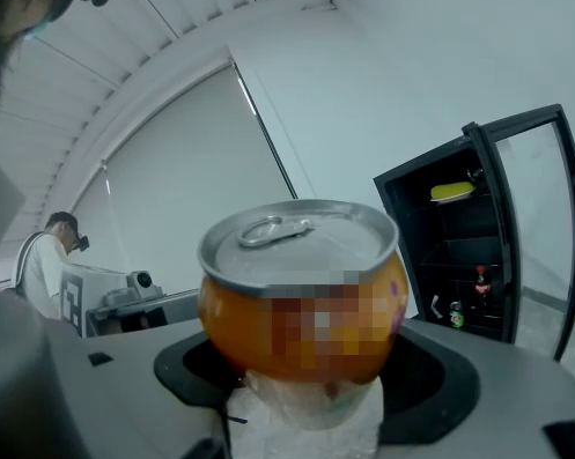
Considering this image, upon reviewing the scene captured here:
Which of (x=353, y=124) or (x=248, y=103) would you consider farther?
(x=248, y=103)

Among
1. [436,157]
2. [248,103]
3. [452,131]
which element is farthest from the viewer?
[248,103]

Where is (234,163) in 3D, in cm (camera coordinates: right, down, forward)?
(-39.9, -48.3, 124.3)

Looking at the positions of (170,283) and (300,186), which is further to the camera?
(170,283)

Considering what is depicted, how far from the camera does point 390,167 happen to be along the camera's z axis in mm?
902

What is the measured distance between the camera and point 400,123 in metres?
0.86

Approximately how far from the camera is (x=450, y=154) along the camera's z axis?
1.030 ft

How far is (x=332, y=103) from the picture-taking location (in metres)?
0.93

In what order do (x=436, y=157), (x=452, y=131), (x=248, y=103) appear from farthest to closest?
(x=248, y=103) → (x=452, y=131) → (x=436, y=157)

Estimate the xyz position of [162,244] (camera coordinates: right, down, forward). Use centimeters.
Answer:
(-107.5, 12.5, 137.1)

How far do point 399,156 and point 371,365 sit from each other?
1167 millimetres

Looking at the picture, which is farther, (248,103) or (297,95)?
(248,103)

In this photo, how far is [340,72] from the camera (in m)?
0.90

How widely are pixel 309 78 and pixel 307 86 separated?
73 millimetres

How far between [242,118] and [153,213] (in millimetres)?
1083

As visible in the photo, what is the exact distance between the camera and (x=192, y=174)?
1290 millimetres

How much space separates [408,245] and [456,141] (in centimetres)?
39.4

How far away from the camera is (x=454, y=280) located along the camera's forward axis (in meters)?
0.62

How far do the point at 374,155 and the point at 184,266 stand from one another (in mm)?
1610

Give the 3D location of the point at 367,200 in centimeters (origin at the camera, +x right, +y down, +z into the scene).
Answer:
(46.4, -17.2, 94.7)

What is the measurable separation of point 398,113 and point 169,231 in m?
1.90

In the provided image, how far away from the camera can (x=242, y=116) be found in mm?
1214

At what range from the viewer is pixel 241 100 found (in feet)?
3.95
